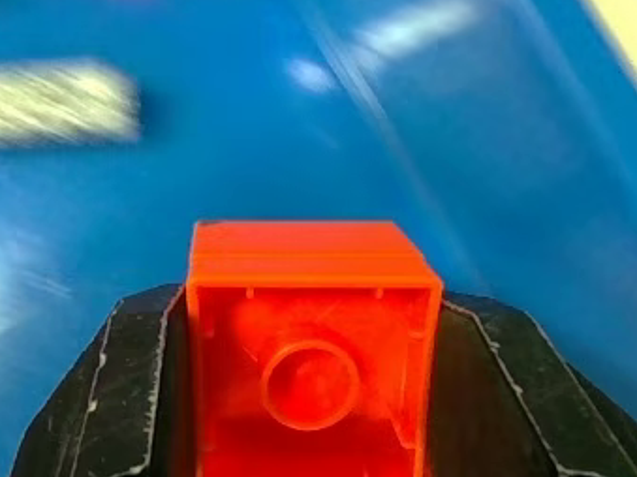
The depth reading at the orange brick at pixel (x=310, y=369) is 9.8 cm.
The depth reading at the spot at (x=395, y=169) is 14.7 cm.
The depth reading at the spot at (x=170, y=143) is 14.3 cm.
